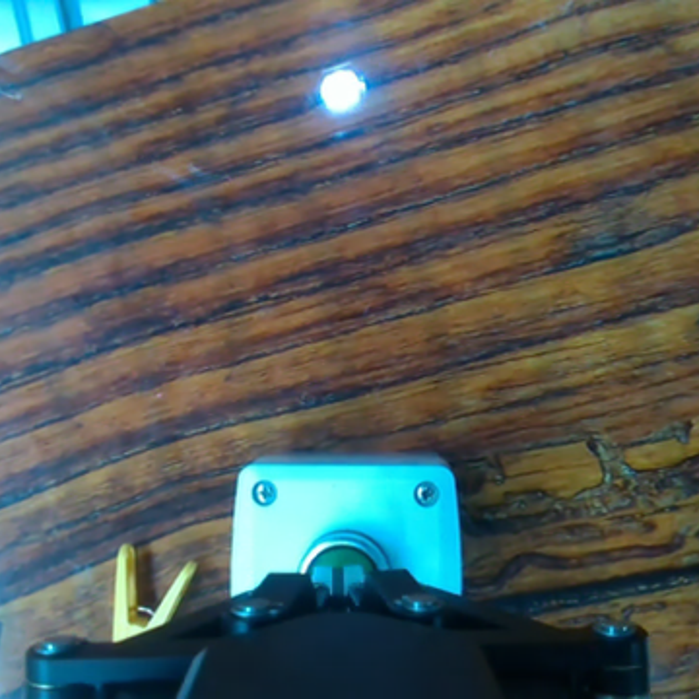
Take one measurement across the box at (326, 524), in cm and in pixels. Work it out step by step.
Real span ~ 7.3 cm
Edge pixels: (231, 525), (458, 523)
Apparent span = sqrt((458 - 231)**2 + (525 - 523)**2) = 227 px
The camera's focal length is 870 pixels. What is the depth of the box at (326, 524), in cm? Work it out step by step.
Distance from the camera = focal length * real span / apparent span = 870 * 7.3 / 227 = 28.0 cm
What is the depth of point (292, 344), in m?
0.362
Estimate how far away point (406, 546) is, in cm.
27.8
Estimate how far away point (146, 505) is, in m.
0.361
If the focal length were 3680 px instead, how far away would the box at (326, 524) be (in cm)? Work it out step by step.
Distance from the camera = focal length * real span / apparent span = 3680 * 7.3 / 227 = 118.3 cm
